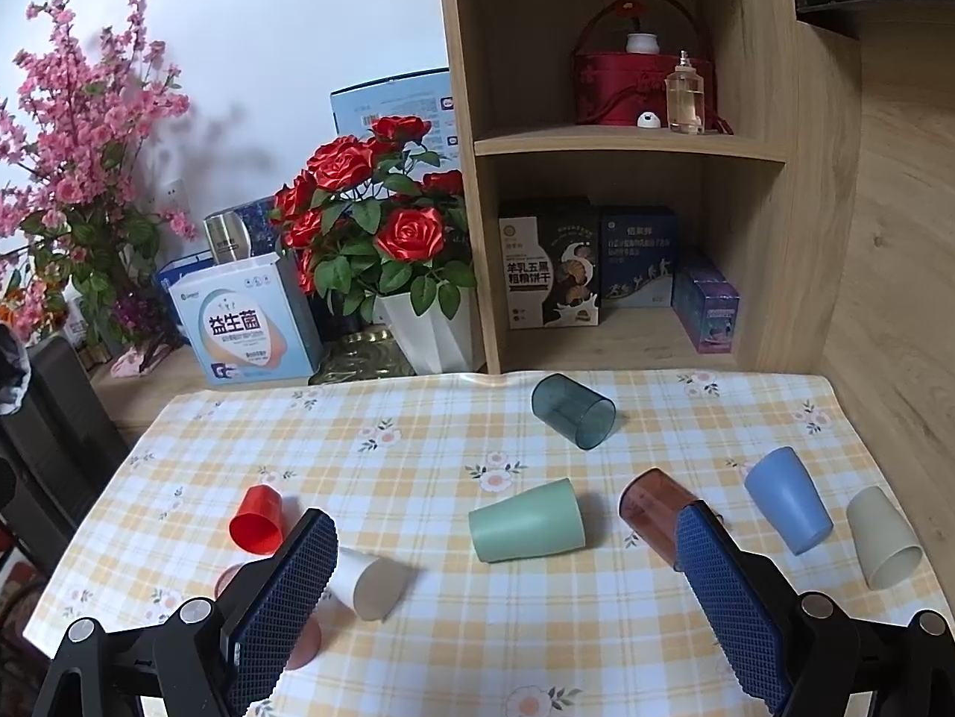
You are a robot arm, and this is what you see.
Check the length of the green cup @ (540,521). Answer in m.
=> around 0.104 m
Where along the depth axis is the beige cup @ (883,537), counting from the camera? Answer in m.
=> around 0.332 m
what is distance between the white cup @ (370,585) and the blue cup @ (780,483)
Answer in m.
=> around 0.423 m
